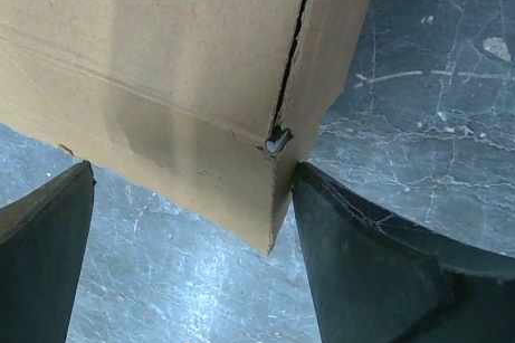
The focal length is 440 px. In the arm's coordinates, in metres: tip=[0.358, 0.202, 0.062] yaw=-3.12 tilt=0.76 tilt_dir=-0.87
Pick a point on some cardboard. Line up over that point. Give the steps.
Cardboard: pixel (150, 11)
Where the gripper would land: (191, 173)
Gap right in the picture: about -0.005 m
Gap up in the picture: about 0.054 m
Picture right, in the arm's axes = (cos(yaw), sin(yaw)) = (cos(-3.12), sin(-3.12)) = (-1.000, -0.022)
Picture up, in the arm's axes = (-sin(yaw), cos(yaw)) = (0.022, -1.000)
Move = gap right * picture right + gap up * picture up = -0.005 * (-1.000, -0.022) + 0.054 * (0.022, -1.000) = (0.006, -0.054) m
New position = tip + move = (0.358, 0.202) + (0.006, -0.054) = (0.364, 0.148) m
Length of the move = sqrt(0.006^2 + (-0.054)^2) = 0.054 m
Lined up already (within 0.02 m)? 0.054 >= 0.02, so no
